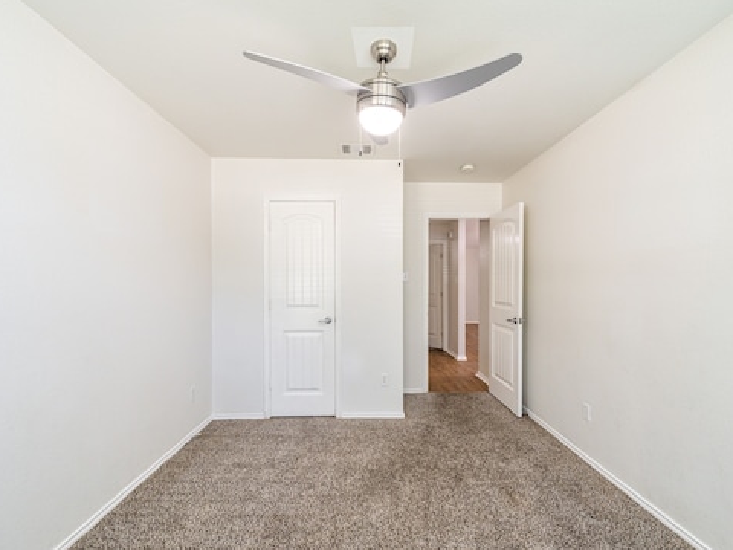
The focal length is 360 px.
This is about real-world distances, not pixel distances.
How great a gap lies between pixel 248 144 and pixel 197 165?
0.46 metres

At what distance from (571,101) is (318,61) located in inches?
60.3

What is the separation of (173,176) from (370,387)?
2346 mm

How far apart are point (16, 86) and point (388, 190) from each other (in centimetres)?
240

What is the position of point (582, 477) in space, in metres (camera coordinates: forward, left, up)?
(2.14, -1.38, -1.29)

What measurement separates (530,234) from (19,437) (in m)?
3.64

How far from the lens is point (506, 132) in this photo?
2.65 metres

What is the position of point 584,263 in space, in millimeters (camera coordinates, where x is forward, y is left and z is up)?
(2488, -1563, 75)

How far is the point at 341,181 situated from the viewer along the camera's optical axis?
3.33 m

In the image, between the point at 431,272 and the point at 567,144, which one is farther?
the point at 431,272

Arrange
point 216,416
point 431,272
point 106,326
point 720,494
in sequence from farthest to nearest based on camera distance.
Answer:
point 431,272, point 216,416, point 106,326, point 720,494

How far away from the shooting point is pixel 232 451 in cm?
261

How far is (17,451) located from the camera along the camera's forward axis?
4.83ft

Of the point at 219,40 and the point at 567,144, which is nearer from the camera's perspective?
the point at 219,40

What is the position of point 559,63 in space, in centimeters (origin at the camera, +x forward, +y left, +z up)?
(182, -98, 106)

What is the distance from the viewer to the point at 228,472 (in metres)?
2.32

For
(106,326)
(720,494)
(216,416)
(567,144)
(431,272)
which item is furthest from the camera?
(431,272)

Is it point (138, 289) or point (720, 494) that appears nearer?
point (720, 494)

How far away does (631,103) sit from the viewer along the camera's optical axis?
2.03m

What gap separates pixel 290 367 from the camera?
131 inches

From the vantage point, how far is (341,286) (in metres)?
3.31

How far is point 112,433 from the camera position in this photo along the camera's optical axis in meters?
1.99

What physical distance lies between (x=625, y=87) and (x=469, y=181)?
1.97 meters
